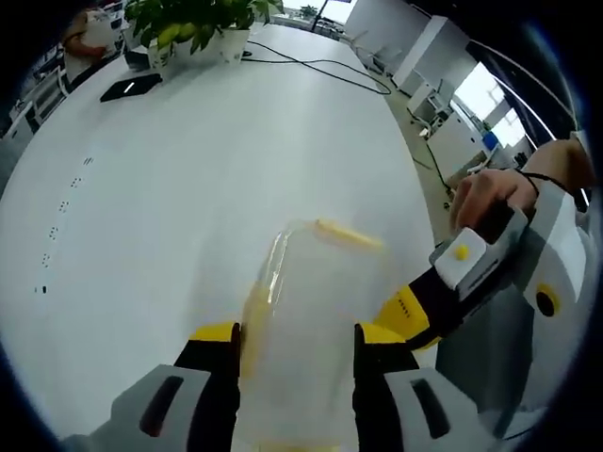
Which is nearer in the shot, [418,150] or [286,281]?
[286,281]

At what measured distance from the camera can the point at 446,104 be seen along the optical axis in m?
1.842

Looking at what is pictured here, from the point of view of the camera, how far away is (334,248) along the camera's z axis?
0.743 feet

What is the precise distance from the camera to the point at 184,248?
6.98 inches

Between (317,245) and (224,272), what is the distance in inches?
4.11

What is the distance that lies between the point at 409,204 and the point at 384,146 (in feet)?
0.463

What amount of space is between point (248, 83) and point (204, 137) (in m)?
0.202

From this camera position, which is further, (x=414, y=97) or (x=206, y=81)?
(x=414, y=97)

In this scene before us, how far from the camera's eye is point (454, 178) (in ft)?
5.935

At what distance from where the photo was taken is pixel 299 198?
23.9 centimetres

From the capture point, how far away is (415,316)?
0.308ft

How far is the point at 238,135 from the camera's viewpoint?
0.834 ft

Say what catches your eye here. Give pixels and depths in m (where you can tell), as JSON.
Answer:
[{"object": "potted plant", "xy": [193, 34]}, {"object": "black cable", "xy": [321, 65]}, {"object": "clear plastic container", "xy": [316, 311]}, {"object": "white table", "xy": [141, 206], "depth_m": 0.176}]

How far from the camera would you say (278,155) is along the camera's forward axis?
0.258 metres

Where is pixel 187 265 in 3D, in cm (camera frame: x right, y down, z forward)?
(-10.8, 3.1, 17.2)

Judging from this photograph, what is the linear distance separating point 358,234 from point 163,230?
22.9 centimetres

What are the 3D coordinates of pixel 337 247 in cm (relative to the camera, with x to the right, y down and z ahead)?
(4.7, 1.6, 22.8)

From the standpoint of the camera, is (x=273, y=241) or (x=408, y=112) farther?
(x=408, y=112)
